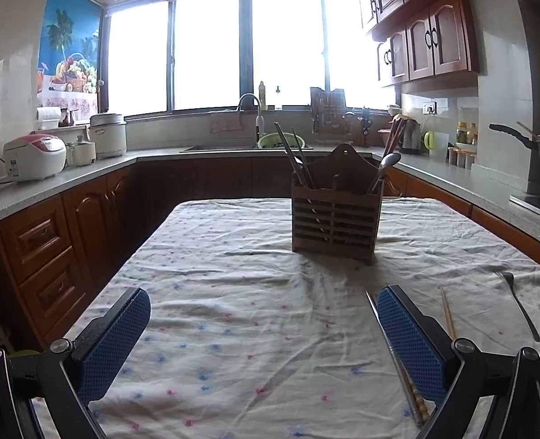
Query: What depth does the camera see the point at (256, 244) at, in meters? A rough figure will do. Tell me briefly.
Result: Maybe 0.5 metres.
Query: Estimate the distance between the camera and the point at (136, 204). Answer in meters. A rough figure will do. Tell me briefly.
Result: It's 1.6 metres away.
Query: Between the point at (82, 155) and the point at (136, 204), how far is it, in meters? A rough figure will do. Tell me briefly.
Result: Looks like 0.5 metres.
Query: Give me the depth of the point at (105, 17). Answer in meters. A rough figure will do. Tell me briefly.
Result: Roughly 1.7 metres from the viewpoint.
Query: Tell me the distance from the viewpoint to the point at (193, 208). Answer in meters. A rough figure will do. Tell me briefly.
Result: 0.7 metres, roughly.
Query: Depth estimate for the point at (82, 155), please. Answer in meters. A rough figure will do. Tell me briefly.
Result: I'd estimate 1.2 metres.
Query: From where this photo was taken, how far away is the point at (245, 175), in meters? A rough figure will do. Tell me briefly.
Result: I'd say 1.6 metres.
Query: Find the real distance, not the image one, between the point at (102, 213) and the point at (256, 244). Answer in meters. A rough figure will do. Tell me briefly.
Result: 1.1 metres or so.
